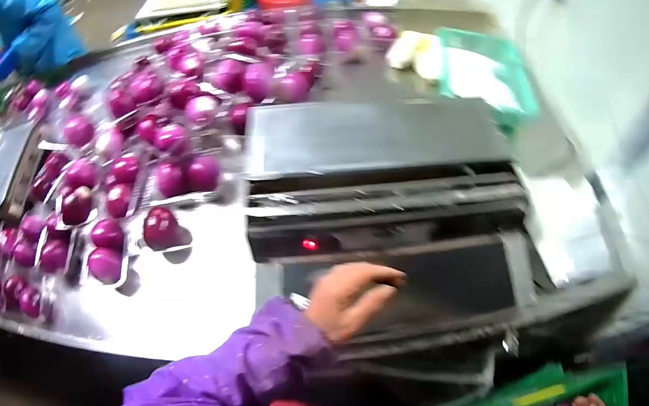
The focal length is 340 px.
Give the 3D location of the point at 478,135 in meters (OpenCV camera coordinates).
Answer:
(0.287, -0.124, 0.583)

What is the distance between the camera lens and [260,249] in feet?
1.785

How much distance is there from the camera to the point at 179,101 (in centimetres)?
72.6

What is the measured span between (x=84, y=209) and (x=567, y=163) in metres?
1.198

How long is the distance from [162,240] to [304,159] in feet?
1.092

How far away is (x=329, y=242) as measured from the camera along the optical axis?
54.8 cm

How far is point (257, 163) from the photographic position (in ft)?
1.820

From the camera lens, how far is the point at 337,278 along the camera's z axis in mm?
357

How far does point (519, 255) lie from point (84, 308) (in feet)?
2.899

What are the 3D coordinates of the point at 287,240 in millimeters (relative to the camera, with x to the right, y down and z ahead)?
(-60, 60, 546)

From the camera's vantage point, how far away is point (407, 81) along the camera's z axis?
917mm

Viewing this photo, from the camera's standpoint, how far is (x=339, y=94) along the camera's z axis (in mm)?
909

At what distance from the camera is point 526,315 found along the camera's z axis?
1.680 feet

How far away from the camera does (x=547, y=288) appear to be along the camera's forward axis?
550mm

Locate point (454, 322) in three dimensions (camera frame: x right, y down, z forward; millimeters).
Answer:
(220, 209, 534)

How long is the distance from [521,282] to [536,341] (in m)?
0.393
